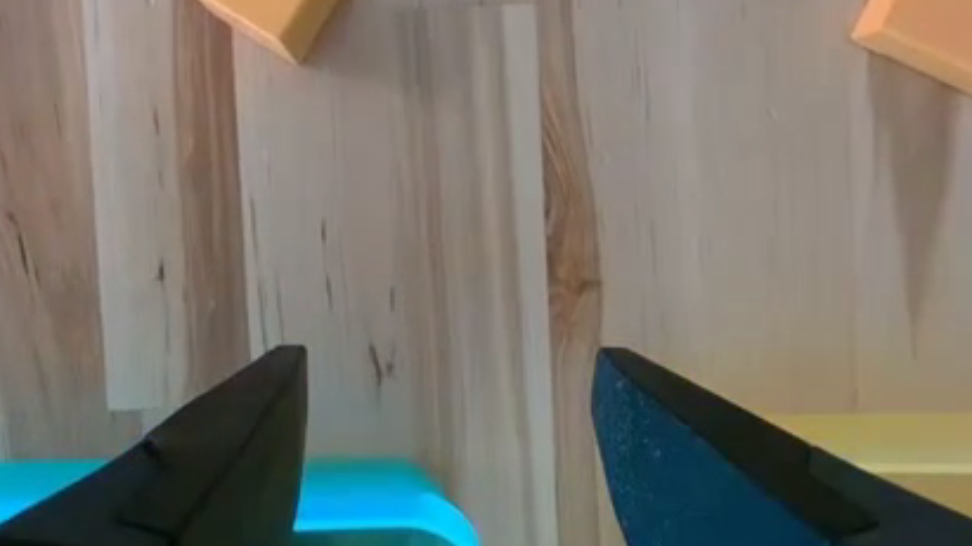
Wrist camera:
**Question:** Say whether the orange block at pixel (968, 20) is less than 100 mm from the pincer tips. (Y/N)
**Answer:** N.

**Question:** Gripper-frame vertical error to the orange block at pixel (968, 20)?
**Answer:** 45 mm up.

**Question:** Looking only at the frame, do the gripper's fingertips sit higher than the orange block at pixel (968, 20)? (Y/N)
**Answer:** N.

